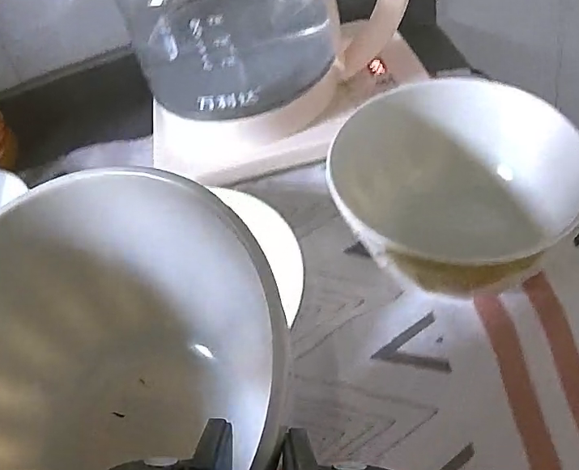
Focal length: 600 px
Between the small bowl @ (463, 184) and the surface at (194, 62), how far is it?
(1) 19.9 centimetres
(2) 10.3 centimetres
=> 1
how far is the surface at (446, 349) from the surface at (327, 243) in real life
(1) 11.2 centimetres
(2) 6.6 centimetres
=> 1
Along the viewing direction, how far away is the surface at (327, 243)?
(1) 6.0 centimetres
(2) 40.3 centimetres
(3) 21.3 centimetres
(4) 11.3 centimetres
=> 2
